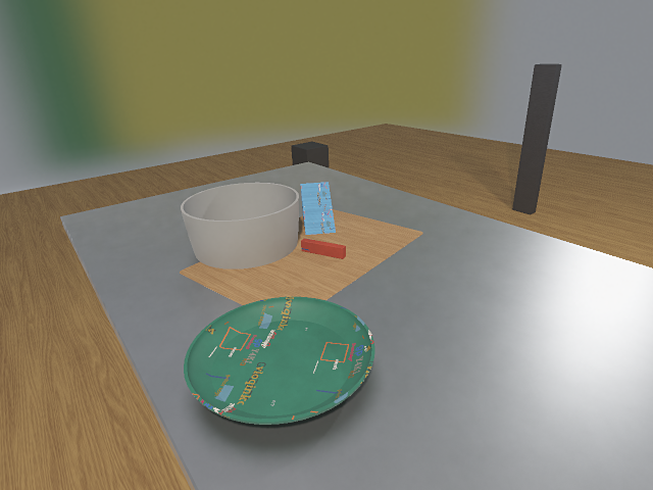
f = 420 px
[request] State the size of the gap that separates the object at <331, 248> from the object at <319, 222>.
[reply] ~6.5 cm
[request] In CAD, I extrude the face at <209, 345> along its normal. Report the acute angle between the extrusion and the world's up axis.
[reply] ~37 deg
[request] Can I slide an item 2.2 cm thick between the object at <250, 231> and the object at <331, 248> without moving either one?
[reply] Nope
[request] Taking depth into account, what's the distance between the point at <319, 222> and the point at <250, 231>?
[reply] ~21.0 cm
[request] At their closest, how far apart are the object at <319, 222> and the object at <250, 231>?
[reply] ~2.1 cm
